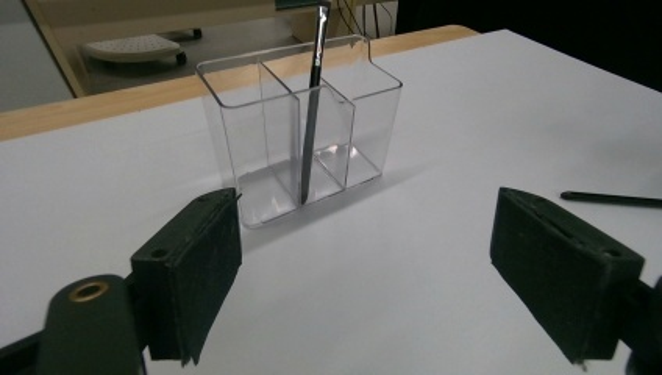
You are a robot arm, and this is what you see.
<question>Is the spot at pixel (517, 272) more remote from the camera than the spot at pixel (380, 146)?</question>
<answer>no</answer>
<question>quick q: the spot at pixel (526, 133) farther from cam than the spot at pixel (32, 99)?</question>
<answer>no</answer>
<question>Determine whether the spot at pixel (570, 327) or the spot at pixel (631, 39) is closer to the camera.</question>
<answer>spot at pixel (570, 327)</answer>
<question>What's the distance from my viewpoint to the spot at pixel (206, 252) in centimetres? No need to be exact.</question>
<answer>8</answer>
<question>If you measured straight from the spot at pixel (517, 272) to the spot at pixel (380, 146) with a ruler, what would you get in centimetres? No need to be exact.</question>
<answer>19</answer>
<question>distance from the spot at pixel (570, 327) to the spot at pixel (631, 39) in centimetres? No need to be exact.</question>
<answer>124</answer>
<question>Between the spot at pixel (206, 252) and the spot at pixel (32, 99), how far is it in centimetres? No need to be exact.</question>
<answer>144</answer>
